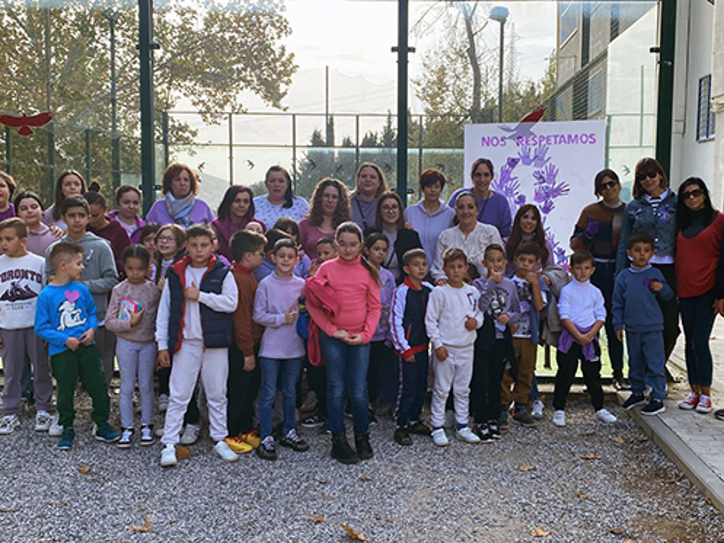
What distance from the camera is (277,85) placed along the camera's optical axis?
5.85 metres

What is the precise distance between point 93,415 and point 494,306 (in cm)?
277

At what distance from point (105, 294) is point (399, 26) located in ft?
10.1

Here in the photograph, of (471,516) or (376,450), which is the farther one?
(376,450)

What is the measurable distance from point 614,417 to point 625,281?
0.98m

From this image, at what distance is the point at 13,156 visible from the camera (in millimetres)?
6995

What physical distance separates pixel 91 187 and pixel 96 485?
9.63 ft

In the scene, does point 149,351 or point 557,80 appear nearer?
point 149,351

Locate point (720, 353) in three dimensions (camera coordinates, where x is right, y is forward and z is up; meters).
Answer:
(3.76, 7.27, -0.86)

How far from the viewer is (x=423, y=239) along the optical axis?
525 centimetres

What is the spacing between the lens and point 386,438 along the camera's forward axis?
4.67m

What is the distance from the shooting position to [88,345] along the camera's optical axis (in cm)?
453

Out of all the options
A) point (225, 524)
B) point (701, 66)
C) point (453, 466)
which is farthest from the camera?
point (701, 66)

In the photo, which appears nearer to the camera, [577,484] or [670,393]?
[577,484]

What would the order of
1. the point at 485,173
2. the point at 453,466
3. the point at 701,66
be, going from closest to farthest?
the point at 453,466, the point at 485,173, the point at 701,66

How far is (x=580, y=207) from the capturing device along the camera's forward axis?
5.77m

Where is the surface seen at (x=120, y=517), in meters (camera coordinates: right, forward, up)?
(-1.21, 3.50, -1.23)

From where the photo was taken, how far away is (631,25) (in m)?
5.69

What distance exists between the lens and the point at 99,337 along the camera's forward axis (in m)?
5.07

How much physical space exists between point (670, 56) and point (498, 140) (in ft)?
4.83

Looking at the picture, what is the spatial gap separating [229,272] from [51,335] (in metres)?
1.20

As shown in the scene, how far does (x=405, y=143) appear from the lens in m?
5.68

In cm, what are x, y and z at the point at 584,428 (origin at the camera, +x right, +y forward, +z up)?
(157, 487, -110)
